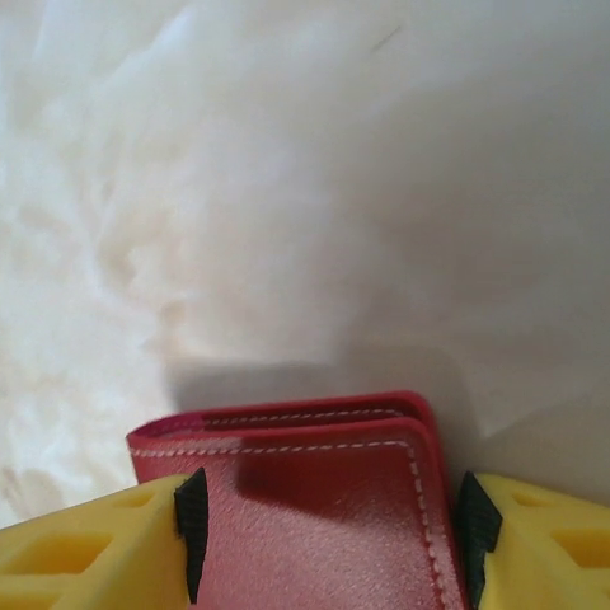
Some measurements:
Q: Sideways adjustment for the red cover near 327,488?
A: 0.1 cm to the left
Q: From this vantage point, how far off is the red cover?
A: 9.8 cm
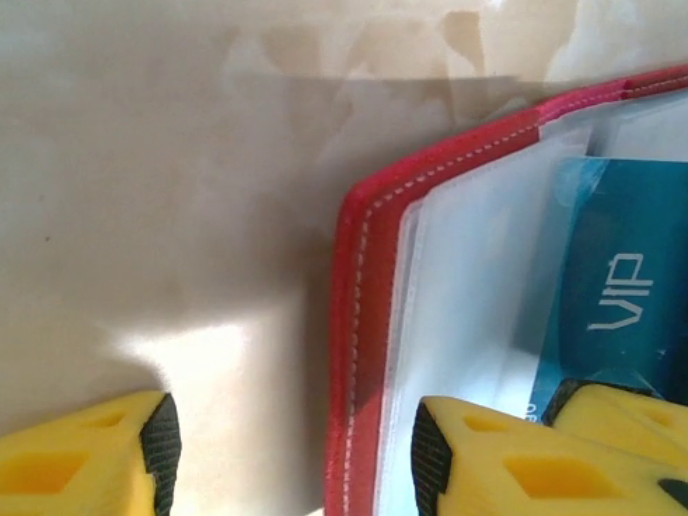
Q: Sideways adjustment for the card holder near 442,264?
A: 2.7 cm to the right
Q: From this vantage point, how far off is the blue VIP credit card?
A: 11.8 cm
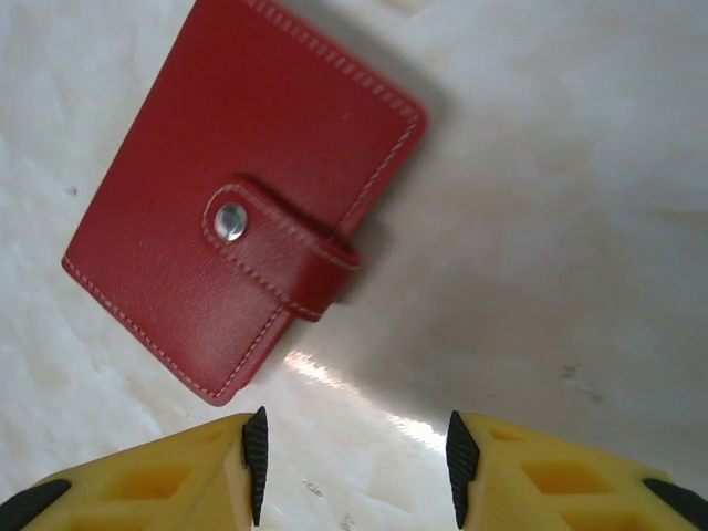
Q: Sideways adjustment for the wallet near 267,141?
A: 2.3 cm to the left
Q: From this vantage point, how far off is the wallet?
A: 11.5 cm
